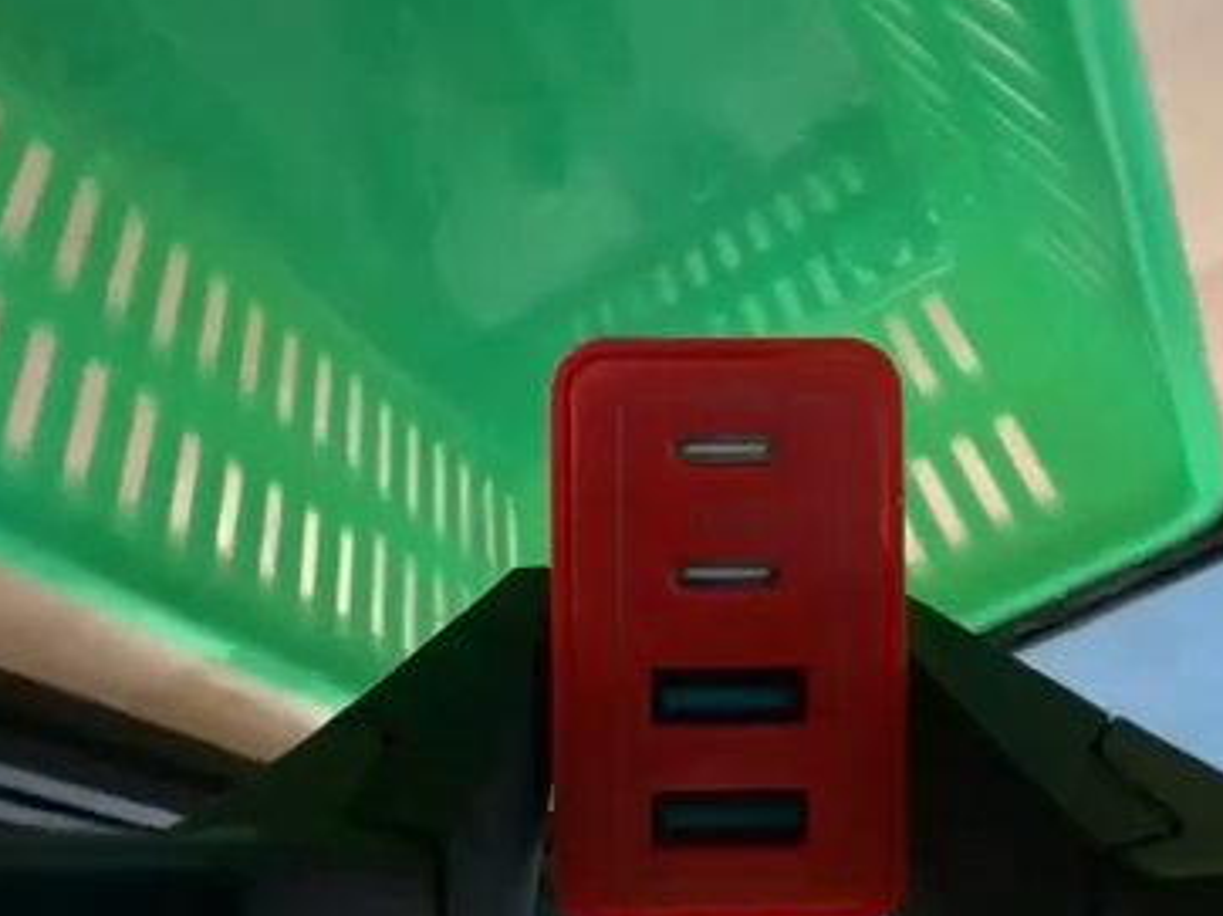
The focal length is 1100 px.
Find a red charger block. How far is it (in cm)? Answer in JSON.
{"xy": [728, 437], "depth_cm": 8.3}
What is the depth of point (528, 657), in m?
0.085
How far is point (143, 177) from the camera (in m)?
0.138
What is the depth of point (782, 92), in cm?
15.3
